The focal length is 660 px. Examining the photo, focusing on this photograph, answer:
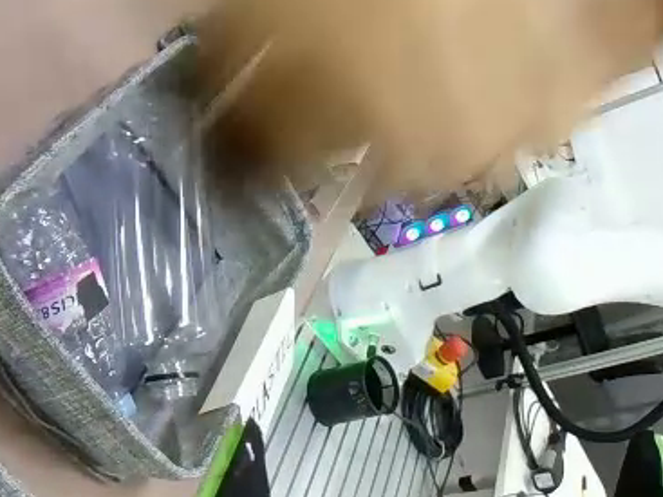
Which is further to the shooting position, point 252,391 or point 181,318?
point 181,318

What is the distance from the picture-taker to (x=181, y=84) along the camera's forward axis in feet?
1.890

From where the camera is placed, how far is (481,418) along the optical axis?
1210 mm

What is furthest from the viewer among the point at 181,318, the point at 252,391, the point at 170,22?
the point at 170,22

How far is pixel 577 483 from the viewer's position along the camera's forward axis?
51.74 inches

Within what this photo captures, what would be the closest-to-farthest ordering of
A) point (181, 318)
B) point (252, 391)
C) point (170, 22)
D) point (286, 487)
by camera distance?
point (252, 391) → point (181, 318) → point (170, 22) → point (286, 487)

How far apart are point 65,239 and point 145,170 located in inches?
4.57

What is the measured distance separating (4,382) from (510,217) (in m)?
0.665

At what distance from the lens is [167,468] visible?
0.401 metres

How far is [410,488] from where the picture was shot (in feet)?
3.349

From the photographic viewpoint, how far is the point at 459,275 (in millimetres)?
879

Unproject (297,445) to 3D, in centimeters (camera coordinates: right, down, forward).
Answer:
(-4.8, 25.8, 83.6)

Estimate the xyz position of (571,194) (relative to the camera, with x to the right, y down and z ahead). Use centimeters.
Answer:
(31.4, -7.4, 82.2)

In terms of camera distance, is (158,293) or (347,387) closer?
(158,293)

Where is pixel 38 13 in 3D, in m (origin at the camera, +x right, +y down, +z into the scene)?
(-0.261, -0.207, 0.516)

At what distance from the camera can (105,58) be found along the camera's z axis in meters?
0.572

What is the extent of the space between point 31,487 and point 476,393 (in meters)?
0.997

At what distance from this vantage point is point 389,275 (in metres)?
0.935

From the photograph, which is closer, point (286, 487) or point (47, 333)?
point (47, 333)

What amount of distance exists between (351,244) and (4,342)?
0.740 metres

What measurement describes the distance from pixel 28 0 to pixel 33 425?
0.355 meters

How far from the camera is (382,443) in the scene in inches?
38.96

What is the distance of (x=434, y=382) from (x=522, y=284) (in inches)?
13.07
